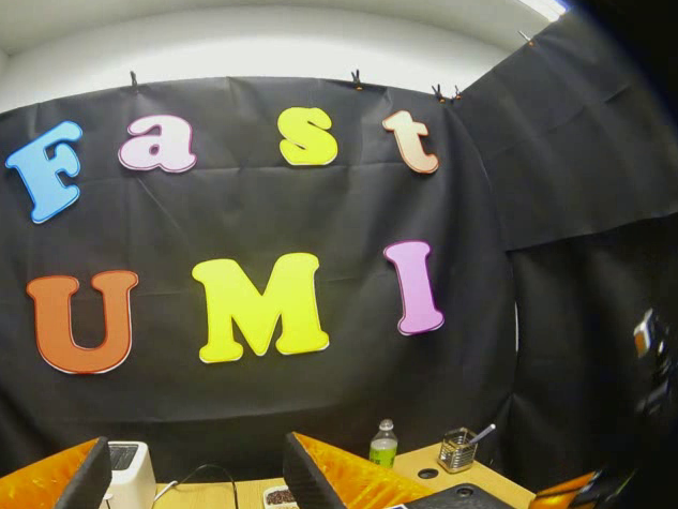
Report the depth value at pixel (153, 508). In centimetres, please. Estimated at 43.4 centimetres.
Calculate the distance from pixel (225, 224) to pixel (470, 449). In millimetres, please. 898 millimetres
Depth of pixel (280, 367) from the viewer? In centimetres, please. Pixel (280, 367) sits about 79.0 centimetres away.
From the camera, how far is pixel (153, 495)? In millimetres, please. Roughly 454 millimetres.
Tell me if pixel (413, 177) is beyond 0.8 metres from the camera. Yep.
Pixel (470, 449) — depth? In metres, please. About 0.674 metres.
